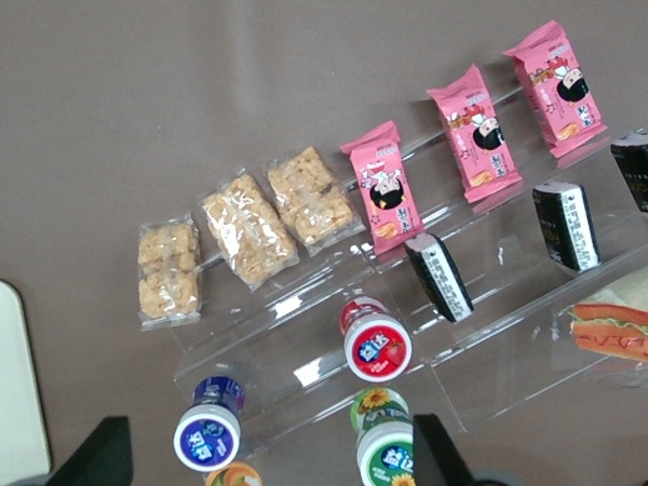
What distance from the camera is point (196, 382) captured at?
0.56 m

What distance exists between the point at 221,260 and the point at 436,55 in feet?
1.07

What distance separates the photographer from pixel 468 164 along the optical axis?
48.2cm

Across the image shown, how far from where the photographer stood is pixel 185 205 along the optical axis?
53.7 cm

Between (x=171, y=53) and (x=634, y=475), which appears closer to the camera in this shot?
(x=171, y=53)

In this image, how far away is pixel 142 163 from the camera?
528mm

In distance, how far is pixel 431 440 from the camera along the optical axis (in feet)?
0.39

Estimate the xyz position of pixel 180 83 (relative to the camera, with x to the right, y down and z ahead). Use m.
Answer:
(-0.156, -0.174, 0.519)

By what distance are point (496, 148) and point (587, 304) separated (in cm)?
17.1

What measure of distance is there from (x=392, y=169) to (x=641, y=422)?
46.0cm

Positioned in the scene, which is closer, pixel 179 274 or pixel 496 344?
pixel 179 274

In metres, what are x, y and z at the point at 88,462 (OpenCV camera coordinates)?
(-0.056, 0.052, 0.109)

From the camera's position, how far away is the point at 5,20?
50.1 cm

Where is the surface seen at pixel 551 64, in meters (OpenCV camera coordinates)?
(0.219, -0.172, 0.473)

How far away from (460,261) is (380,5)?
0.970ft

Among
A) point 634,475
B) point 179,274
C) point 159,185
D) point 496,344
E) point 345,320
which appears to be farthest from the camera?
point 634,475

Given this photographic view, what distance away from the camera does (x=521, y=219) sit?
22.04 inches

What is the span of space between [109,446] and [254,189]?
1.333ft

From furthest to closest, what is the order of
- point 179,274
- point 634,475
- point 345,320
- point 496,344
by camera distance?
point 634,475
point 496,344
point 179,274
point 345,320

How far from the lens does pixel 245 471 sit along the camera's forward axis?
0.41 metres

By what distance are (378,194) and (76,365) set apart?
0.41 metres

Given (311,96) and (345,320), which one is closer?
(345,320)

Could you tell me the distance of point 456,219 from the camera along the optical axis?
1.823 feet
